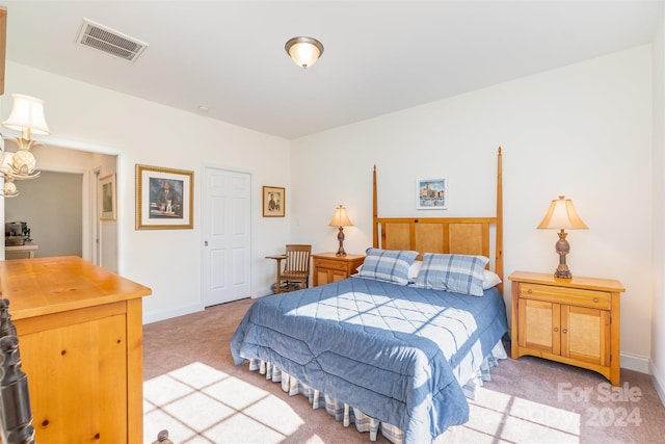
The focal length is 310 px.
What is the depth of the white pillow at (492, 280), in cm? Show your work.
Edges: (487, 269), (487, 289)
Real size ≈ 19.3 cm
Apparent size = 289 - 269 = 20 px
Distance from the camera = focal length · real size / apparent size = 310 · 19.3 / 20 = 299.1 cm
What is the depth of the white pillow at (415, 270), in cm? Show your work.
Edges: (418, 260), (410, 282)
Real size ≈ 25.4 cm
Apparent size = √((418 - 410)² + (282 - 260)²) = 23 px
Distance from the camera = focal length · real size / apparent size = 310 · 25.4 / 23 = 342.3 cm
